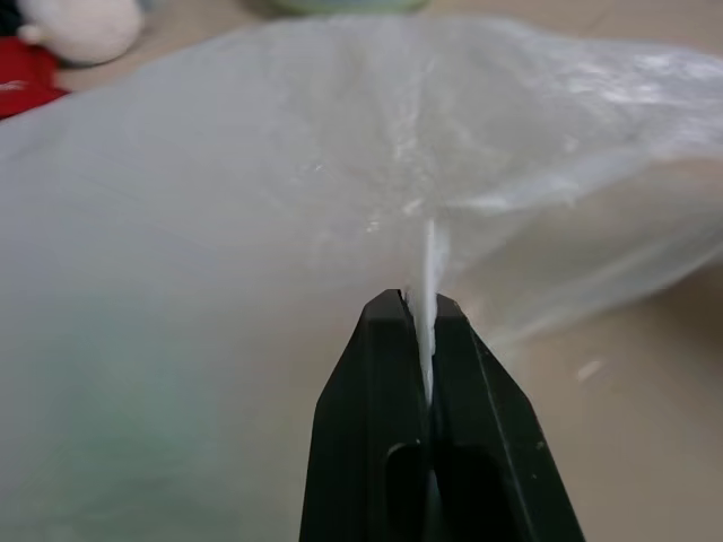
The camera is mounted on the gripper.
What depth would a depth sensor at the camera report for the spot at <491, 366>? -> 6.8 centimeters
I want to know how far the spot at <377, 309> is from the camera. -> 7.9 centimeters
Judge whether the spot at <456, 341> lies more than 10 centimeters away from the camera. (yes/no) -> No
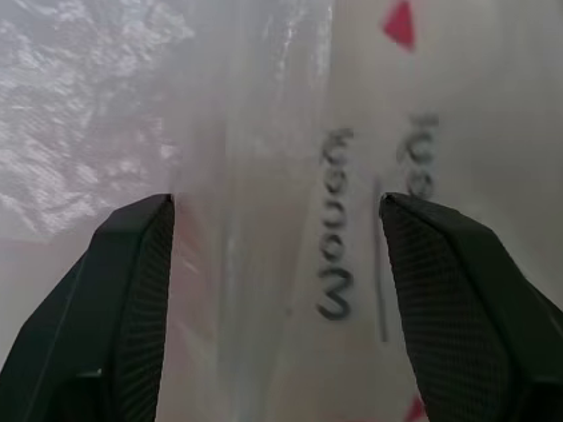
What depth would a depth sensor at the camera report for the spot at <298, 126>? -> 11.1 centimeters
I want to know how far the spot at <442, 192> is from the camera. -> 12.1 centimeters
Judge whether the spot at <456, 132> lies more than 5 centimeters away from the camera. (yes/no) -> Yes
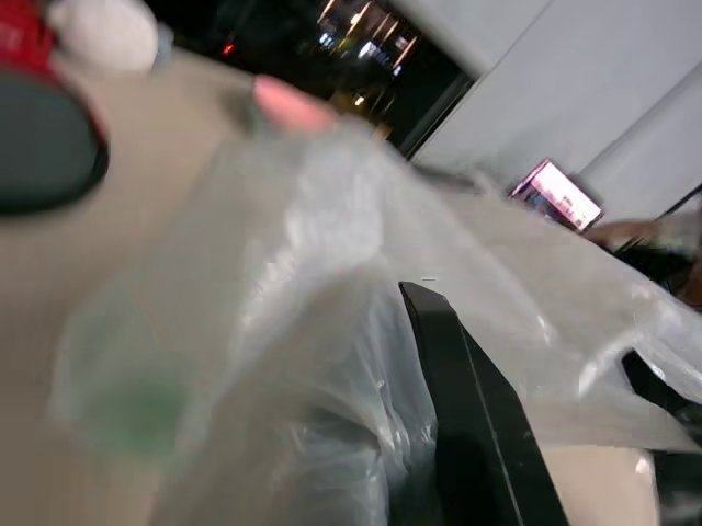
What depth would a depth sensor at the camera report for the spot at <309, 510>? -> 7.2 centimeters
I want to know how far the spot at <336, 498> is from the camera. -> 7.1 centimeters
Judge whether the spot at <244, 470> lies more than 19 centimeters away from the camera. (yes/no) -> No
